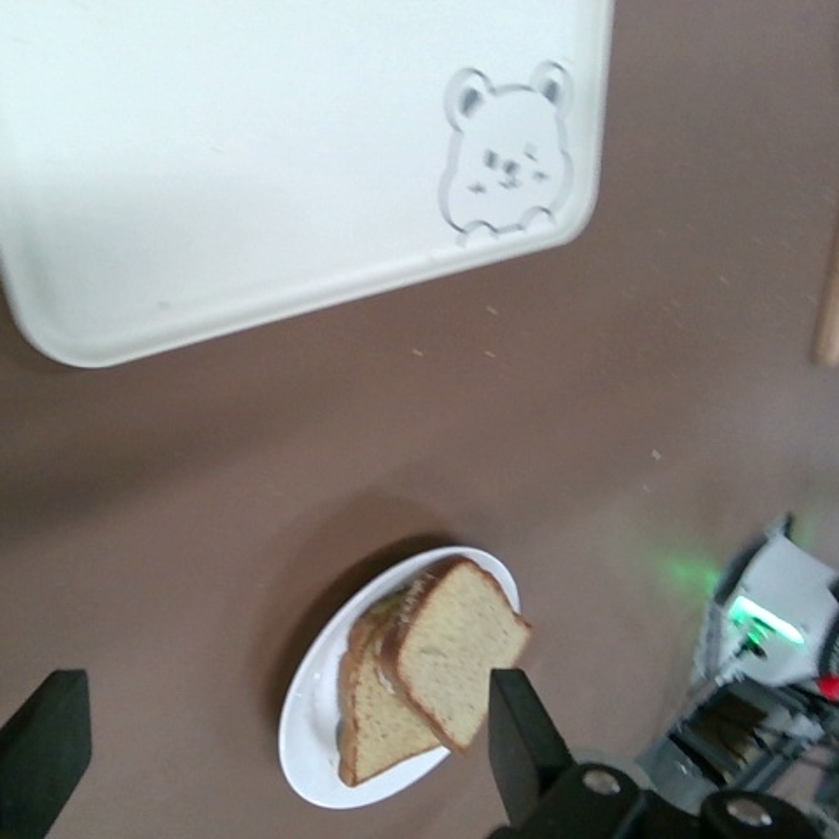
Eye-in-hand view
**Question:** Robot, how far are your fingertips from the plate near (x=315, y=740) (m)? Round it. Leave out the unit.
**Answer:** 0.37

